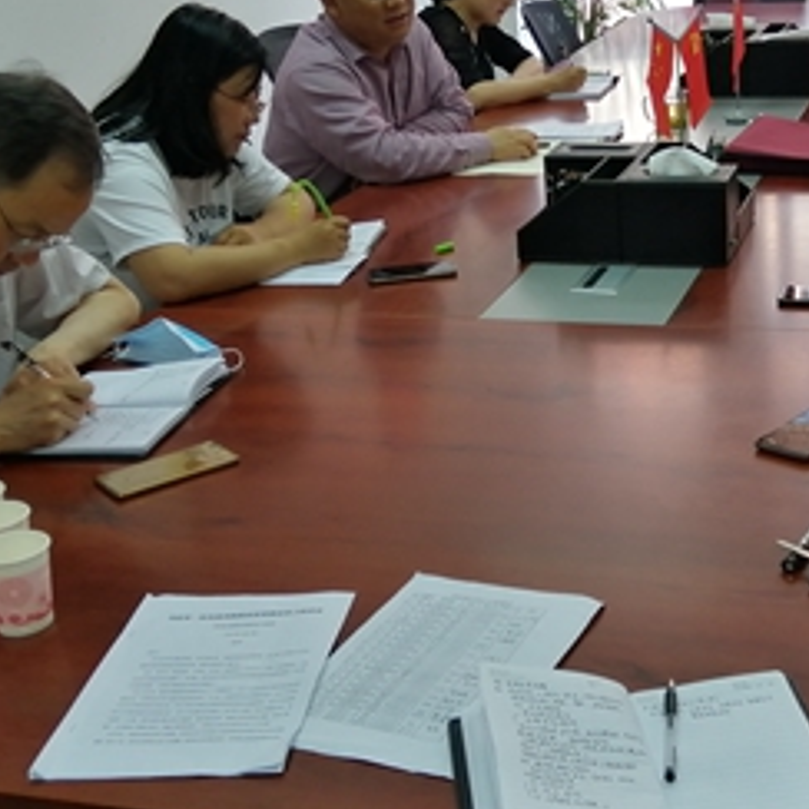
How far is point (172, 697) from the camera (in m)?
1.331
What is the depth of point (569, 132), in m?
3.466
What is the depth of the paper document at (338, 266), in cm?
262.5
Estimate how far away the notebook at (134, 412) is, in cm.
192.6
